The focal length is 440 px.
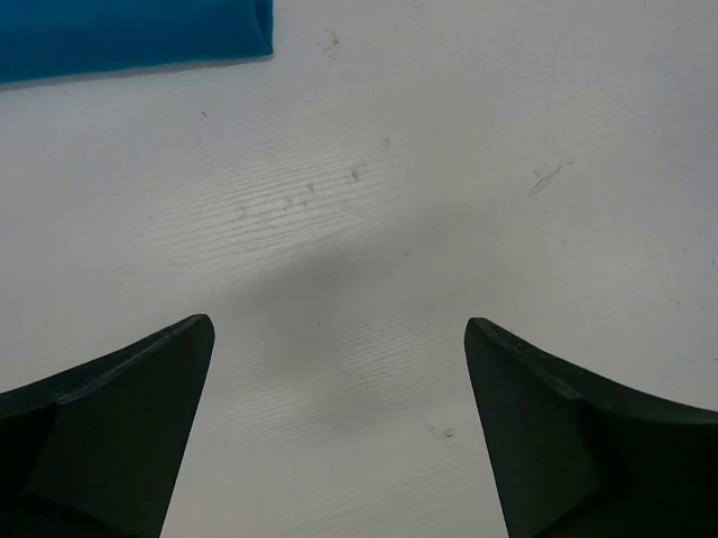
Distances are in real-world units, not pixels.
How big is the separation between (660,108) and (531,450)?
0.313 metres

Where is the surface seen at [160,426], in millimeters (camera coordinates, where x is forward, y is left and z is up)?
(111, 49, -39)

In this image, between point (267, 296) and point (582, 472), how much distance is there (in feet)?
0.764

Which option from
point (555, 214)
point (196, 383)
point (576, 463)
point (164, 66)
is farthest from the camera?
point (555, 214)

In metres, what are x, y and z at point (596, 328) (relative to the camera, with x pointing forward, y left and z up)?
(0.311, -0.173, -0.038)

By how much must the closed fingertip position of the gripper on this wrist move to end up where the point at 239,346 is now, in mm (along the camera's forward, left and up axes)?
(137, 69, -29)

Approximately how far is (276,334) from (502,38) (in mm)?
247

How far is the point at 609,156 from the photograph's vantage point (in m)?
0.302

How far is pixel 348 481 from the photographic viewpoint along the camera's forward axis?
0.986 ft

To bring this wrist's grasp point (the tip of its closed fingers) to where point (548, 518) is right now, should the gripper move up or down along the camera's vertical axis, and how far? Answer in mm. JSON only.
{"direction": "down", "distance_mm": 32}

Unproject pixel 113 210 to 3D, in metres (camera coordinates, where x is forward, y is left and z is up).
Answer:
(0.272, 0.150, 0.041)

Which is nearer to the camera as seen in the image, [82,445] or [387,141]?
[82,445]

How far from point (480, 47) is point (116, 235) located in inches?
10.45

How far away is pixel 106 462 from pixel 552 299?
0.290 metres

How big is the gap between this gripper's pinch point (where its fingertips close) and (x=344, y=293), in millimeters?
141

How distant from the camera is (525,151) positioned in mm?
296

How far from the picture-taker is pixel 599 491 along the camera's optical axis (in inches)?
2.72

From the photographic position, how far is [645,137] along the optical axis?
304 millimetres

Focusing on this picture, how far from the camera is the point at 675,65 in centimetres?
30.2

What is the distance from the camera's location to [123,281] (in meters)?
0.276

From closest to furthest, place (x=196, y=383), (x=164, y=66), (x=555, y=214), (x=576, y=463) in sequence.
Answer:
(x=576, y=463) → (x=196, y=383) → (x=164, y=66) → (x=555, y=214)

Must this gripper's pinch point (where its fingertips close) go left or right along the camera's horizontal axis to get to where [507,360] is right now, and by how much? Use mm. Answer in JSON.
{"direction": "right", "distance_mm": 44}

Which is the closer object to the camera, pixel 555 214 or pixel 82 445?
pixel 82 445

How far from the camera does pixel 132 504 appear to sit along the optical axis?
9.8cm

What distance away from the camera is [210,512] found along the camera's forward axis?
0.292 m

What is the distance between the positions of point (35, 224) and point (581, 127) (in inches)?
14.25
